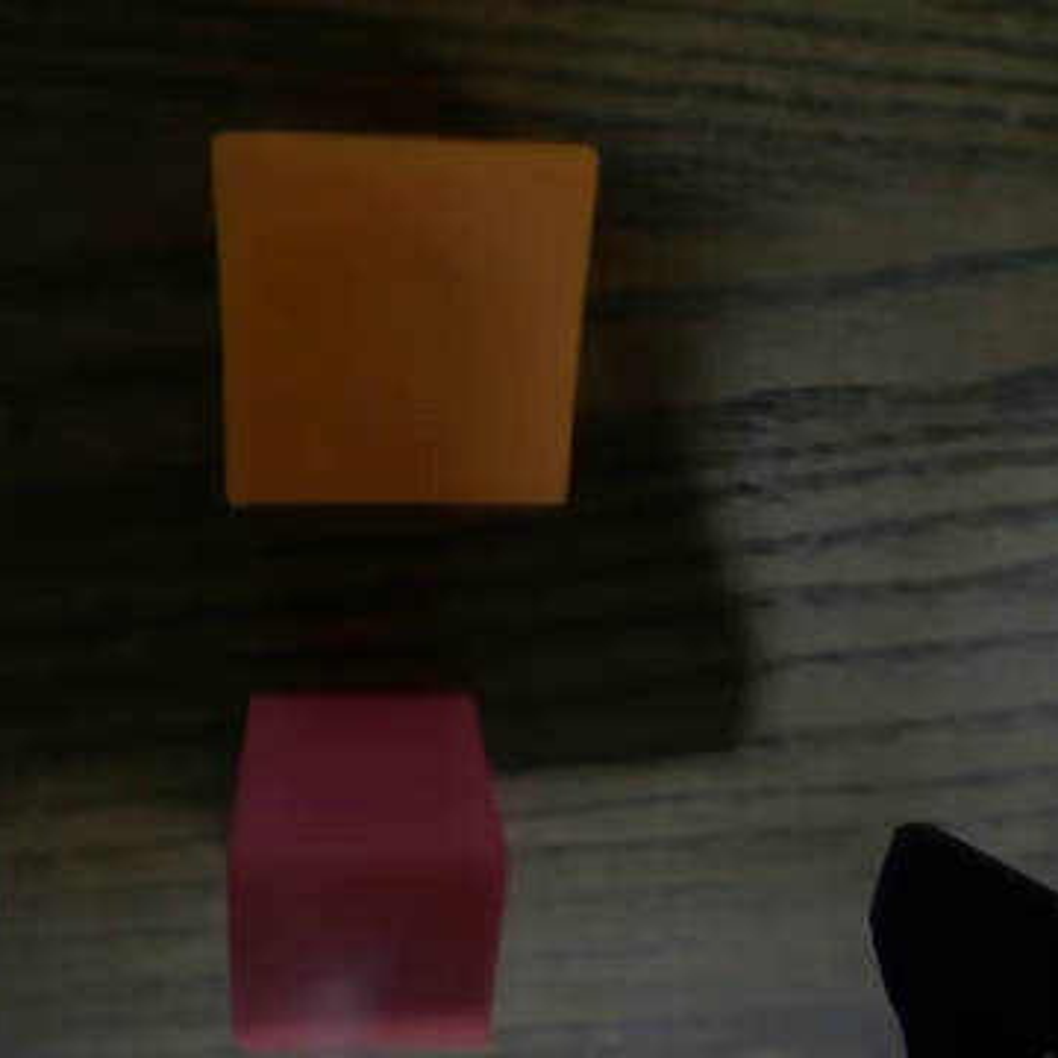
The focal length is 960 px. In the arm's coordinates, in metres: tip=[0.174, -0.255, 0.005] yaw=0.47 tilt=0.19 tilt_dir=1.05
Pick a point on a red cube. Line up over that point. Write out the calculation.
Red cube: pixel (365, 865)
Spot straight below the gripper: (419, 883)
Gap right in the picture ~ -0.005 m
Gap up in the picture ~ 0.010 m
Picture right, in the arm's axes = (cos(yaw), sin(yaw)) = (cos(0.47), sin(0.47)) = (0.892, 0.453)
Picture up, in the arm's axes = (-sin(yaw), cos(yaw)) = (-0.453, 0.892)
Move = gap right * picture right + gap up * picture up = -0.005 * (0.892, 0.453) + 0.010 * (-0.453, 0.892) = (-0.009, 0.007) m
Target = tip + move = (0.174, -0.255) + (-0.009, 0.007) = (0.165, -0.248) m
Distance to move = sqrt((-0.009)**2 + 0.007**2) = 0.011 m
Lined up before the move (within 0.02 m)? 0.011 < 0.02, so yes
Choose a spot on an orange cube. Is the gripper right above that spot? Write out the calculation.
Orange cube: pixel (401, 318)
Spot straight below the gripper: (419, 883)
Gap right in the picture ~ -0.002 m
Gap up in the picture ~ 0.058 m
Picture right, in the arm's axes = (cos(yaw), sin(yaw)) = (cos(0.47), sin(0.47)) = (0.892, 0.453)
Picture up, in the arm's axes = (-sin(yaw), cos(yaw)) = (-0.453, 0.892)
Move = gap right * picture right + gap up * picture up = -0.002 * (0.892, 0.453) + 0.058 * (-0.453, 0.892) = (-0.028, 0.051) m
Target = tip + move = (0.174, -0.255) + (-0.028, 0.051) = (0.146, -0.204) m
Distance to move = sqrt((-0.028)**2 + 0.051**2) = 0.058 m
Lined up (within 0.02 m)? 0.058 >= 0.02, so no
